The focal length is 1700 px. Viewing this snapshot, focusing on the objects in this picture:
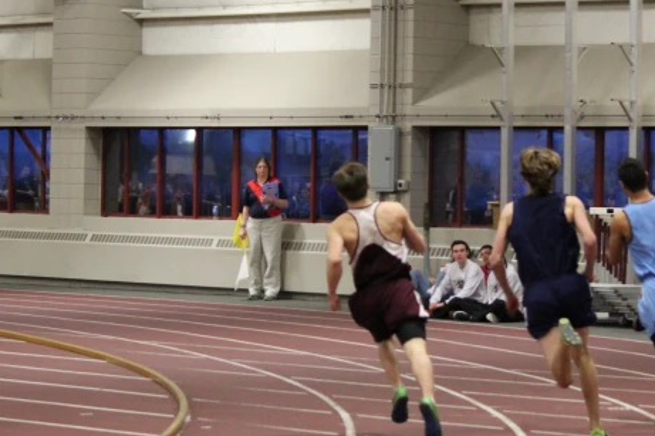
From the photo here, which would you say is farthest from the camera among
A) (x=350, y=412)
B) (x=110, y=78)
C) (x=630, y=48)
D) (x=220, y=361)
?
(x=110, y=78)

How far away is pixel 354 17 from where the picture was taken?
83.4ft

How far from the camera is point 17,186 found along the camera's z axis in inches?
1158

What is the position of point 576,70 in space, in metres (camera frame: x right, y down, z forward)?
(3.25, -1.93, 22.18)

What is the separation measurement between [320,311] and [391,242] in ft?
39.4

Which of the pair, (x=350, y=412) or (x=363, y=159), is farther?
(x=363, y=159)

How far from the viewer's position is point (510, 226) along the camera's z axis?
10.8 meters

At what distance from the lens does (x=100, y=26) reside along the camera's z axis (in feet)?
89.9

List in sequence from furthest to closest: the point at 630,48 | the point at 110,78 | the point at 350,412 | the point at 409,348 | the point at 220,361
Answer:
the point at 110,78 > the point at 630,48 > the point at 220,361 > the point at 350,412 > the point at 409,348

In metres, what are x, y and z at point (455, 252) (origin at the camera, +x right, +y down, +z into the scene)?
(1.58, 0.42, 20.95)

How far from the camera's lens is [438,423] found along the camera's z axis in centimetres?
1021

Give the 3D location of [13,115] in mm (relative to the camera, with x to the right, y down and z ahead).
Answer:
(-5276, -1719, 28535)

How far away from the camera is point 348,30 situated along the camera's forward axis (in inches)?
1005

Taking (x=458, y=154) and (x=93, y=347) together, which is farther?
(x=458, y=154)

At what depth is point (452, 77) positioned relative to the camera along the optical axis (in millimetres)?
24061

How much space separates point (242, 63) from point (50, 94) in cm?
364

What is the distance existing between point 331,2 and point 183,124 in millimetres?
3058

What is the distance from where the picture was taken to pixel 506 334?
1923cm

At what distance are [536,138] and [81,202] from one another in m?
8.04

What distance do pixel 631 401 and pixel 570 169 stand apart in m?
9.02

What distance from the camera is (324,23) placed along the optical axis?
25.8 meters

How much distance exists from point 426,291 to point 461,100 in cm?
351

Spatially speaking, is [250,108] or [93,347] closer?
[93,347]
